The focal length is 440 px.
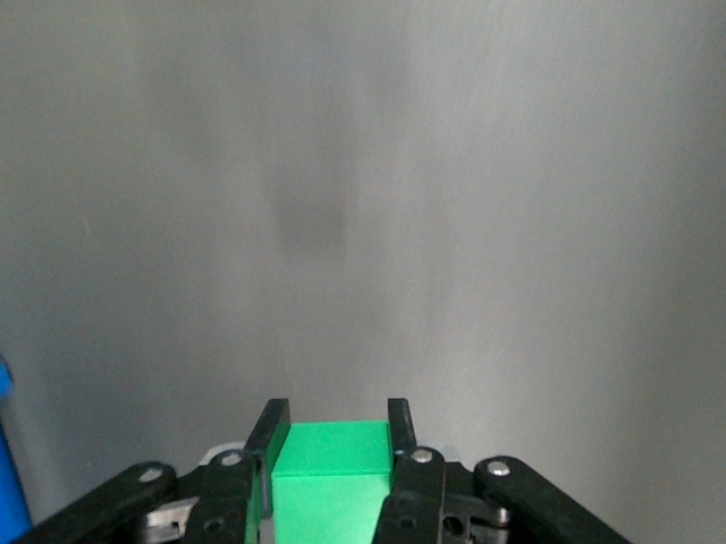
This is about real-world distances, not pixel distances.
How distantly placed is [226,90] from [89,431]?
247 mm

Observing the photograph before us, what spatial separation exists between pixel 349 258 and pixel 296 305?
0.147ft

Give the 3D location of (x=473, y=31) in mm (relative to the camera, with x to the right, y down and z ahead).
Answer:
(56, -128, 228)

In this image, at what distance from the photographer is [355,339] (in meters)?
0.276

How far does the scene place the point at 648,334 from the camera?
0.263 meters

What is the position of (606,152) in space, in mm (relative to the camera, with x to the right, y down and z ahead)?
(131, -68, 239)

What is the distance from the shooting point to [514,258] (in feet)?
0.841

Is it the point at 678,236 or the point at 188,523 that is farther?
the point at 678,236

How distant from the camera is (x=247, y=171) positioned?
0.828ft

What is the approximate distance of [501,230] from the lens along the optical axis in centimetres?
25.3

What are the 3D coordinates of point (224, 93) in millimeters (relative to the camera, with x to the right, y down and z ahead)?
(-79, -102, 242)

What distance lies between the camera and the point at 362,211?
0.255m

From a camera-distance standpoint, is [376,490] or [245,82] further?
[245,82]

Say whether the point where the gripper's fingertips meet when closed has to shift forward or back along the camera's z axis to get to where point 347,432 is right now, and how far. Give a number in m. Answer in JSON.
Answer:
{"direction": "back", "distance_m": 0.018}

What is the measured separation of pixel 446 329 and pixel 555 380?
0.253 ft

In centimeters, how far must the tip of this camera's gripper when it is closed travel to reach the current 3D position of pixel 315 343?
11.8

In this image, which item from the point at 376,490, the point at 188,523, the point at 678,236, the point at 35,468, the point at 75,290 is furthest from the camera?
the point at 35,468

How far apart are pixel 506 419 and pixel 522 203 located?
139mm

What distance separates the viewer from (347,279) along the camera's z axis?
0.870ft

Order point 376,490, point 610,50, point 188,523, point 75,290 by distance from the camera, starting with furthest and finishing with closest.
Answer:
point 75,290 > point 610,50 > point 376,490 > point 188,523

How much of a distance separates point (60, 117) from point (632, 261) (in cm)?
34.0

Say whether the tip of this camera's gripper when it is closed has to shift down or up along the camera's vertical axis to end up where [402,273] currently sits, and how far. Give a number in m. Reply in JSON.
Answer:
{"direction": "up", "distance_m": 0.064}

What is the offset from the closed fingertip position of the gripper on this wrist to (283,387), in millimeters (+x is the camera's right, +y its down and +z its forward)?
(-44, 10, 123)

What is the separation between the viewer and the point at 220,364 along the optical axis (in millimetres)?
285

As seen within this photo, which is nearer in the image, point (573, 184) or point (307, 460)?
point (307, 460)

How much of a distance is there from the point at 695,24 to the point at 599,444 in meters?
0.246

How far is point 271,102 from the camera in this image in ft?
0.796
